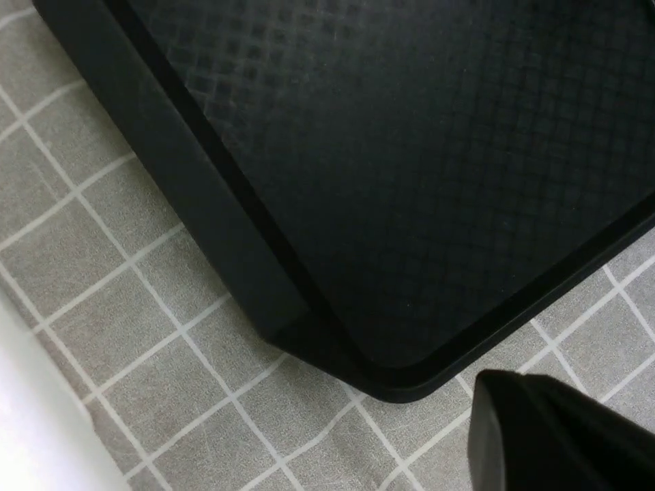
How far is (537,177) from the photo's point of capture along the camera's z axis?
31.6cm

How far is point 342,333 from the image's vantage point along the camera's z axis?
291 millimetres

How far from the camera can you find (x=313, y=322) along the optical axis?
0.260 m

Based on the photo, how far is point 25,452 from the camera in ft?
0.439

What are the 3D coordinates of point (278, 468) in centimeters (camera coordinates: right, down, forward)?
(-2.3, 10.4, 28.5)

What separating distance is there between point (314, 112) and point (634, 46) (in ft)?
0.562

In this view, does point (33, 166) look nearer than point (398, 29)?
Yes

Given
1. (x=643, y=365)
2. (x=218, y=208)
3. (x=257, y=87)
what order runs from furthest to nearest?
(x=643, y=365)
(x=257, y=87)
(x=218, y=208)

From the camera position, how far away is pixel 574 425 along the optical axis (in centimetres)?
8.8

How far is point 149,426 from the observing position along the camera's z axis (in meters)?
0.274

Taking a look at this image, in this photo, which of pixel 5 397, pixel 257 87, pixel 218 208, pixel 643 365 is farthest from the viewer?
pixel 643 365

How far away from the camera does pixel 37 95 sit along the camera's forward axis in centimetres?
27.0

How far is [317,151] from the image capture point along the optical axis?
29.5 cm

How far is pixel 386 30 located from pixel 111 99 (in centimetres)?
13.7

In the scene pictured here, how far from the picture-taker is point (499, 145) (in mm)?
312

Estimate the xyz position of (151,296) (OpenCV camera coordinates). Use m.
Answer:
(-0.080, 0.023, 0.277)

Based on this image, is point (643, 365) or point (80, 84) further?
point (643, 365)

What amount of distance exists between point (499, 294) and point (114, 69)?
0.206m

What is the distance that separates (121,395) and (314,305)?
9.7 cm

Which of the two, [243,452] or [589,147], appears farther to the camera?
[589,147]

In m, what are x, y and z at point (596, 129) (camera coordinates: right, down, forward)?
(0.136, -0.058, 0.323)

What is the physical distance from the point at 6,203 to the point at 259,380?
5.45 inches
